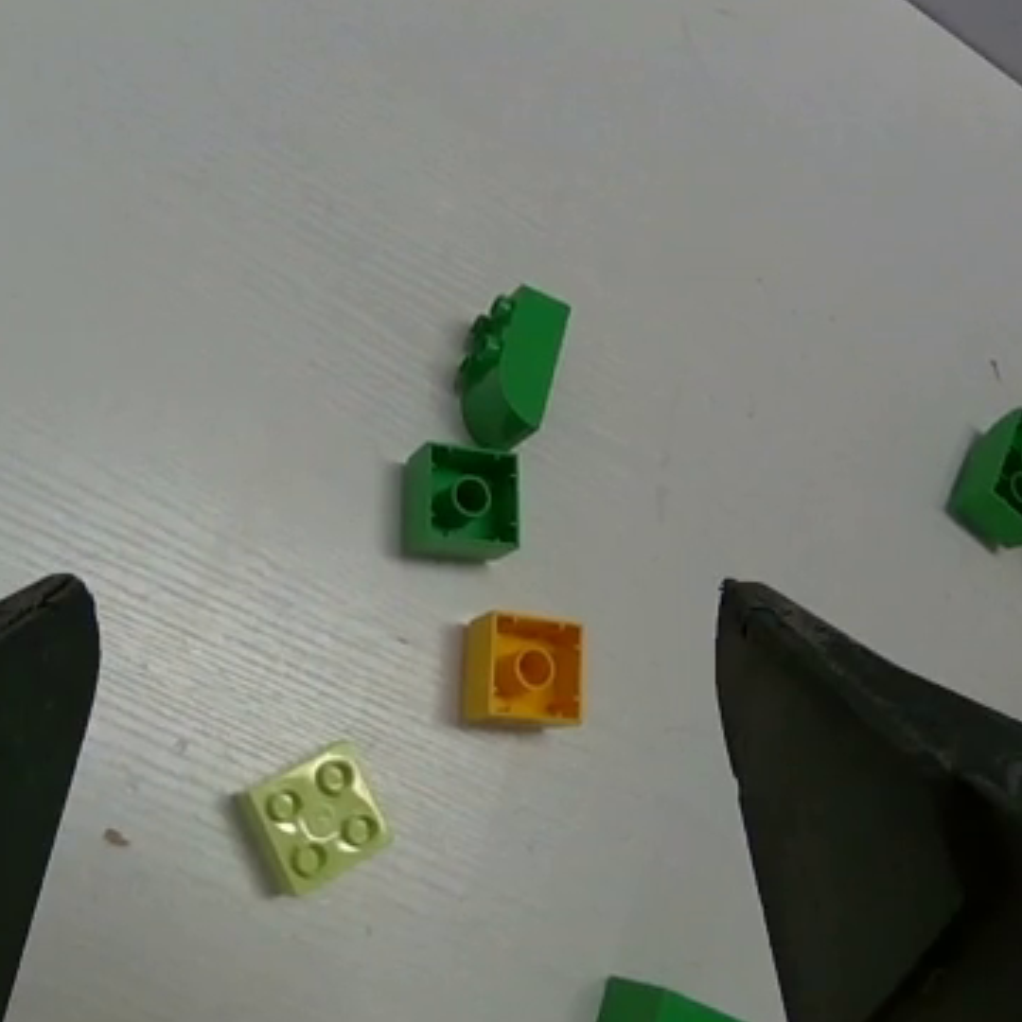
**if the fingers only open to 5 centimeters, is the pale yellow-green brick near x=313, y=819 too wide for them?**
Nope.

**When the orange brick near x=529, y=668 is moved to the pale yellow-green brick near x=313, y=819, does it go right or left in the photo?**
left

